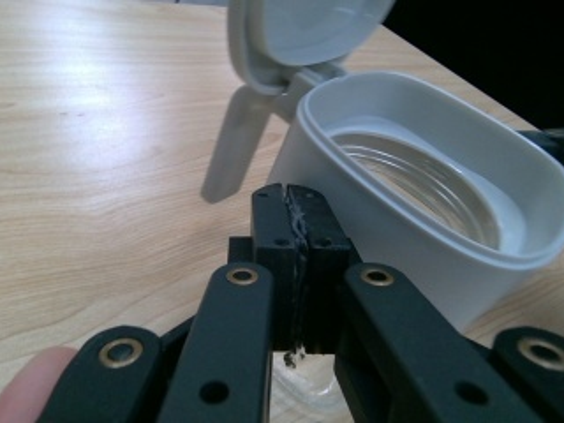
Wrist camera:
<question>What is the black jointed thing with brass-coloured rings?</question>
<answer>It is a gripper with its jaws closed together.</answer>
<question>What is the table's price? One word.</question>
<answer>Unknown</answer>
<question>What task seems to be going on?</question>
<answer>The gripper seems to be handling or reaching around an open plastic container on a table.</answer>
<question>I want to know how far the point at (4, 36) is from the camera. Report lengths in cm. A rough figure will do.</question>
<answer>The point at (4, 36) sits about 27 centimeters away.</answer>
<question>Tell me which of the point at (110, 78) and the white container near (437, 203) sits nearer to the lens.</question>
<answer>The white container near (437, 203) is in front.</answer>
